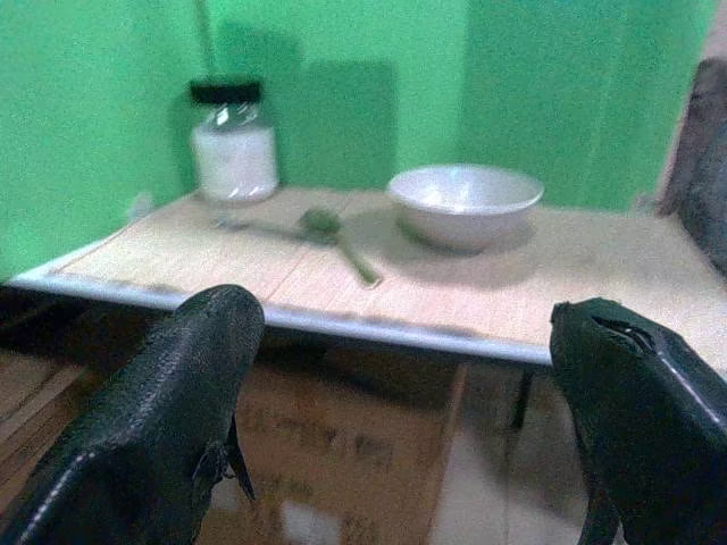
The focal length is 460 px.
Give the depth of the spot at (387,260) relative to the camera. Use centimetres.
That's 46.8 cm.
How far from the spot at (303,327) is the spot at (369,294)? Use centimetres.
Close to 7.1 cm.
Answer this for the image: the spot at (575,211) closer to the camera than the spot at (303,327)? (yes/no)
No
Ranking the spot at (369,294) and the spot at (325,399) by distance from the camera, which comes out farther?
The spot at (325,399) is farther.
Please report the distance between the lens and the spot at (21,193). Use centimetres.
The camera is 44.3 cm from the spot at (21,193).
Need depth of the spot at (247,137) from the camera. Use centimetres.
Looks like 58.9 cm.
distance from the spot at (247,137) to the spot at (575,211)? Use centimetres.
I'd say 43.5 cm.
